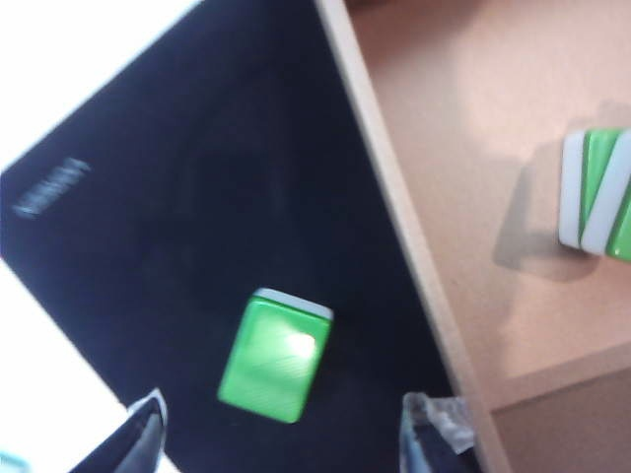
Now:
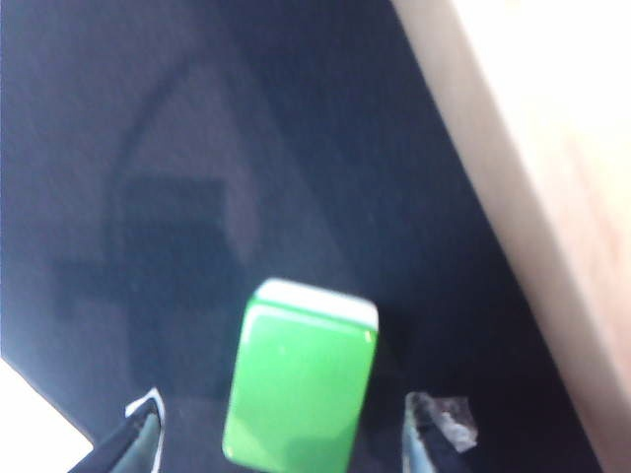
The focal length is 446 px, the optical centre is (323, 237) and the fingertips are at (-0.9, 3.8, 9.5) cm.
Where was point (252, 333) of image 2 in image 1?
[248, 314]
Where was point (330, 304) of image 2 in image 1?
[300, 303]
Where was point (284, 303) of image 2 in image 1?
[271, 299]
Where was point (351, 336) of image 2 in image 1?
[313, 322]
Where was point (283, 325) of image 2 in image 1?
[269, 311]
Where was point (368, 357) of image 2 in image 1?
[323, 336]
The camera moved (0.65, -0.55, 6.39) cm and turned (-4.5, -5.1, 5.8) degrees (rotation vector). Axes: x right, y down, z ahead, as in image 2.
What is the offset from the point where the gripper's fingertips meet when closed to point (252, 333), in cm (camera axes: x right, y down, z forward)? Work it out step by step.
In image 1: (248, 314)
Lens distortion: small
With the camera's turn undone = (248, 314) rotated by (4.5, 5.1, -5.8) degrees = (295, 283)
Disparity in y = 283 - 333 = -50 px
Pixels from centre = 283 - 237 = 46 px
Depth = (focal length * move down - pixels from centre * move ahead) / disparity = (446 * (-0.55) - 46 * 6.39) / (-50) = (-245.3 - 293.94) / (-50) = -539.24 / (-50) = 10.8 cm
Right of the camera = (x - centre x) * depth / focal length = (252 - 323) * 10.8 / 446 = -1.7 cm
Down from the camera = (y - centre y) * depth / focal length = (333 - 237) * 10.8 / 446 = 2.3 cm
From the fingertips = (right, down, depth) - fingertips = (-1.7, 2.3, 10.8) - (-0.9, 3.8, 9.5) = (-0.8, -1.5, 1.3) cm
If I closed now, would that point be between the fingertips? no
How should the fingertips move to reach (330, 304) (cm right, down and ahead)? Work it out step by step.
In image 1: (300, 303)
Lens distortion: small
With the camera's turn undone = (300, 303) rotated by (4.5, 5.1, -5.8) degrees = (345, 268)
Disparity in y = 268 - 304 = -36 px
Pixels from centre = 268 - 237 = 31 px
Depth = (focal length * move down - pixels from centre * move ahead) / disparity = (446 * (-0.55) - 31 * 6.39) / (-36) = (-245.3 - 198.09) / (-36) = -443.39 / (-36) = 12.3 cm
Right of the camera = (x - centre x) * depth / focal length = (330 - 323) * 12.3 / 446 = 0.2 cm
Down from the camera = (y - centre y) * depth / focal length = (304 - 237) * 12.3 / 446 = 1.8 cm
From the fingertips = (right, down, depth) - fingertips = (0.2, 1.8, 12.3) - (-0.9, 3.8, 9.5) = (1.1, -2.0, 2.8) cm
If I closed now, would that point be between the fingertips? no
